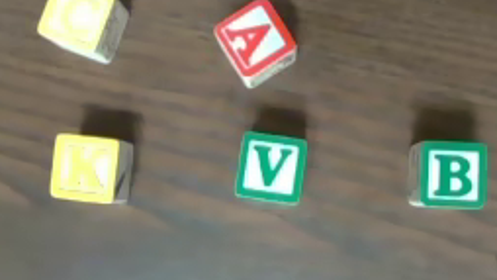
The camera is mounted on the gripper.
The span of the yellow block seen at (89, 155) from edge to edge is 30 mm.
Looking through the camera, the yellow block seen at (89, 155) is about 296 mm away.
